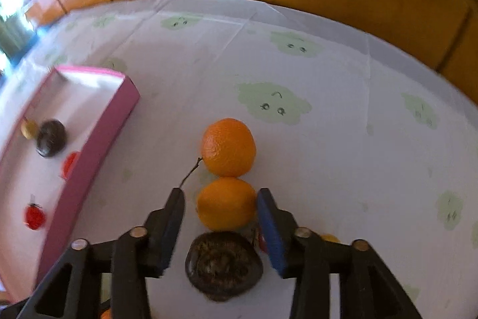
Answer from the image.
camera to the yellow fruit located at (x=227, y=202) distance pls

Approximately 0.119 m.

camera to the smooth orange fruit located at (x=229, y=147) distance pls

Approximately 0.129 m.

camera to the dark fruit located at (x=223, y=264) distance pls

Approximately 0.104 m.

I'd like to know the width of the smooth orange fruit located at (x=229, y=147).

About 0.037 m, judging by the image.

